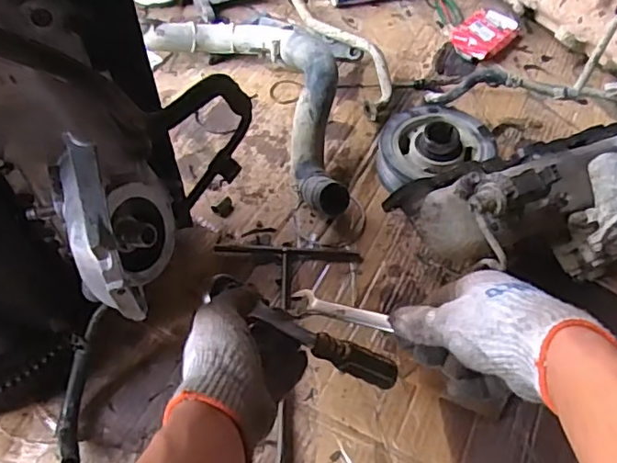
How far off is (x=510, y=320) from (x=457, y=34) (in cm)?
65.2

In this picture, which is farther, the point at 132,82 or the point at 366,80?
the point at 366,80

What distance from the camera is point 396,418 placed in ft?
1.923

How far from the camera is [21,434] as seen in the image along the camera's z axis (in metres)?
0.566

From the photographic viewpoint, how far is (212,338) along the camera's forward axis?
15.71 inches

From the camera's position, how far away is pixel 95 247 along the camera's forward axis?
0.353 metres

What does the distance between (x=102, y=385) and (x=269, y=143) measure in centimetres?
37.8

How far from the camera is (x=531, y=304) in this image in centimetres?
34.0

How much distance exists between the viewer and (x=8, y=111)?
0.365 m

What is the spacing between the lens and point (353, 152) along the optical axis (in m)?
0.784

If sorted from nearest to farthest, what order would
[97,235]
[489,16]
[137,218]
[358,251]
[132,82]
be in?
1. [97,235]
2. [132,82]
3. [137,218]
4. [358,251]
5. [489,16]

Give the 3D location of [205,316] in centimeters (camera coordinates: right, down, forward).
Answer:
(-7.4, 6.1, 41.2)

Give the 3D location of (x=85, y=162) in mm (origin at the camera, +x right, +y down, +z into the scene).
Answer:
(-148, -46, 381)

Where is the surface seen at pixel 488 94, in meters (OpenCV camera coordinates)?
(0.270, -0.205, 0.854)

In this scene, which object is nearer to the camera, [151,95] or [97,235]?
[97,235]

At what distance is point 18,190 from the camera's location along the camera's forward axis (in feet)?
1.400

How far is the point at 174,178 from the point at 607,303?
509 mm

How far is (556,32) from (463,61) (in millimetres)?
146

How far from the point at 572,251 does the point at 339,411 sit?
31.1 centimetres

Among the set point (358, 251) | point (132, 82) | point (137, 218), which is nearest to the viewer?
point (132, 82)

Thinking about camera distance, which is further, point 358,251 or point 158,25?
point 158,25

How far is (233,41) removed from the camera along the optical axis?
0.826 metres

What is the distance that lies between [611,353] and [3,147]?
1.267ft
